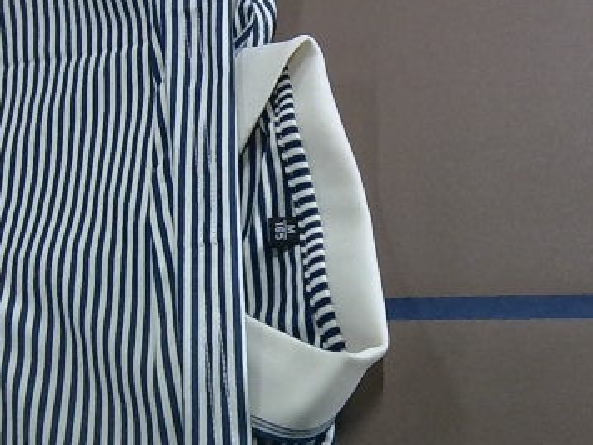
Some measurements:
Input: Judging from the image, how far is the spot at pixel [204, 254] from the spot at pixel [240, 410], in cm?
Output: 7.3 cm
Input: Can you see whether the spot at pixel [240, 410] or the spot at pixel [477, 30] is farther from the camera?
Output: The spot at pixel [477, 30]
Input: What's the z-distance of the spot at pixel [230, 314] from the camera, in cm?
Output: 31.9 cm
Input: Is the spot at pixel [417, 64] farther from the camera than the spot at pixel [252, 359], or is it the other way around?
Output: The spot at pixel [417, 64]
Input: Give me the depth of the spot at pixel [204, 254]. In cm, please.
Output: 33.7 cm
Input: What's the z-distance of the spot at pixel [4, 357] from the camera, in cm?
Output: 34.7 cm
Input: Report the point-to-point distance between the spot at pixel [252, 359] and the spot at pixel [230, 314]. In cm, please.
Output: 2.1 cm
